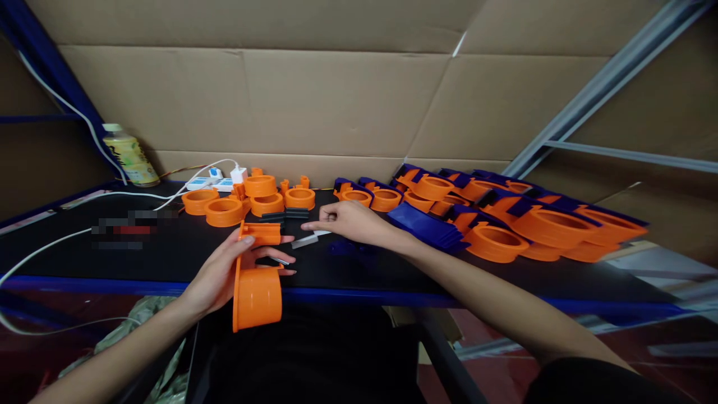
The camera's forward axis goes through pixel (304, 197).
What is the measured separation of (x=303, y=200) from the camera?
437mm

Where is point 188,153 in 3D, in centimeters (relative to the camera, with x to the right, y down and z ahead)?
(-33.7, -17.0, 51.9)

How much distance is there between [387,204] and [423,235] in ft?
0.433

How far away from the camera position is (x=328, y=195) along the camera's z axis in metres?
0.572

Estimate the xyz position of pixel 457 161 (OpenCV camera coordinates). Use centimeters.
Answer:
(43.2, -13.5, 50.6)

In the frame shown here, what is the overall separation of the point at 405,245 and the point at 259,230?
19.8 cm

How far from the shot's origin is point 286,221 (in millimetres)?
385

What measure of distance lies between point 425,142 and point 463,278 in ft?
1.415

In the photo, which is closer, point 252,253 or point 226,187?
point 252,253

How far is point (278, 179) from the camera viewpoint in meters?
0.553

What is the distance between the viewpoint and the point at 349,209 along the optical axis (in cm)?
26.3

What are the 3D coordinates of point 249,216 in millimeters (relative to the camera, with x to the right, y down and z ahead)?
(-131, 59, 428)

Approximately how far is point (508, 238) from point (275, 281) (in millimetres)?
439

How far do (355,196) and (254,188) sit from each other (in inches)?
9.84

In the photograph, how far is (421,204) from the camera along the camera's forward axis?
45.4 centimetres

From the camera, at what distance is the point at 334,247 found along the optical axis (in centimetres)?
31.5

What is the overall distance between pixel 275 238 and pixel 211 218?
0.616 feet

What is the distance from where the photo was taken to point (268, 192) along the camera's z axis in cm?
42.6

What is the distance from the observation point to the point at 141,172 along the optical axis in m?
0.479
